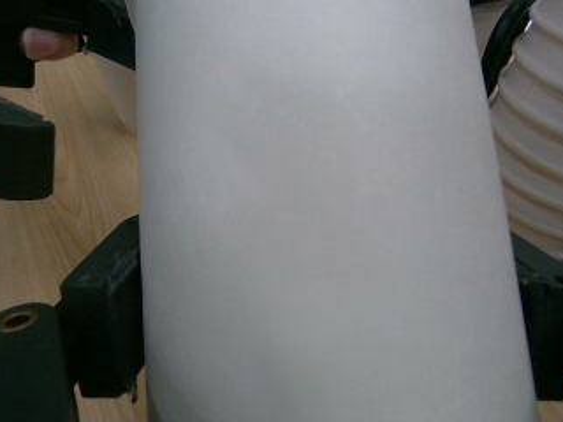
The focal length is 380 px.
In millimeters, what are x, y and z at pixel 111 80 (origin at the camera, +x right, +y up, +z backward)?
(-125, 96, -277)

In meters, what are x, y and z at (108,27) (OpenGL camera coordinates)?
(-0.074, 0.078, -0.160)

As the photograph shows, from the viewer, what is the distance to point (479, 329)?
0.057 metres

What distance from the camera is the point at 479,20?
18.1cm

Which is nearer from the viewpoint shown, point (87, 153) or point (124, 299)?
point (124, 299)

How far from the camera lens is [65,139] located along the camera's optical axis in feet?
1.004

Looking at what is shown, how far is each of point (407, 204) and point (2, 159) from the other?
0.281ft

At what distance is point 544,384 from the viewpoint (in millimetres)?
70

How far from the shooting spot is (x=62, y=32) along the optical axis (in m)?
0.155

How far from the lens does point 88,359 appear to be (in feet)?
0.211

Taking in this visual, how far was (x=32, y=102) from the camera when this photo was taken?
345 millimetres

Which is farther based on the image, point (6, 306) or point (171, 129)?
point (6, 306)

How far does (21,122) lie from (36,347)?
0.052m

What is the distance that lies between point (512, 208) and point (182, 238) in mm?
165

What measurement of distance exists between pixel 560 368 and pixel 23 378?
86 mm

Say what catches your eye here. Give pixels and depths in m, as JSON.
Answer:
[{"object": "cup", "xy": [322, 211], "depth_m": 0.055}]

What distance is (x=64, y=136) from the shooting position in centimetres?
30.9

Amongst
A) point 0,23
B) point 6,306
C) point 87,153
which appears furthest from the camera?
point 87,153
